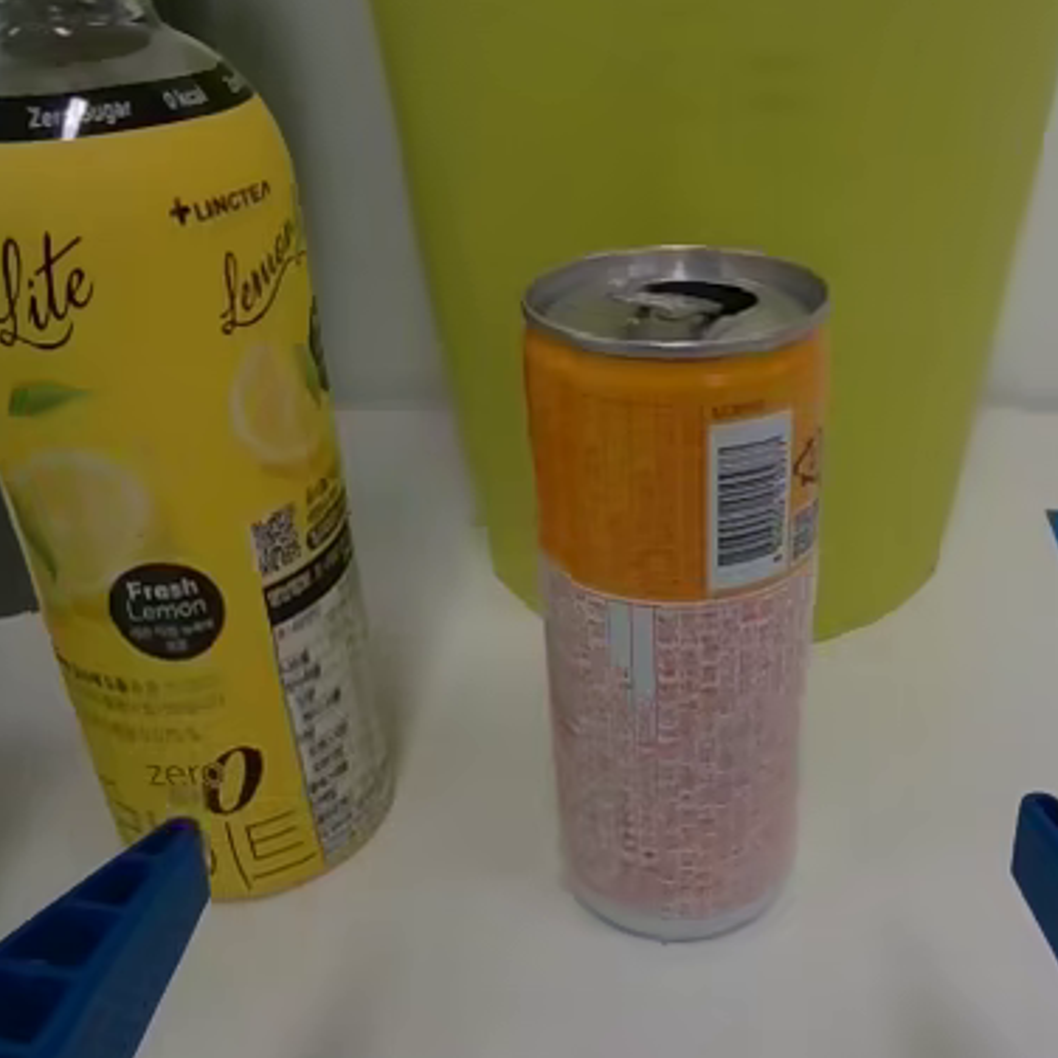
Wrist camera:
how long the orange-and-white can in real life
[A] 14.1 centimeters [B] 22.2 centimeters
A
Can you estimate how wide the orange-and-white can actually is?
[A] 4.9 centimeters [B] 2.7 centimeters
A
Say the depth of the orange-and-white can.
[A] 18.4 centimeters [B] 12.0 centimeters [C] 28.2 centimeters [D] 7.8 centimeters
A
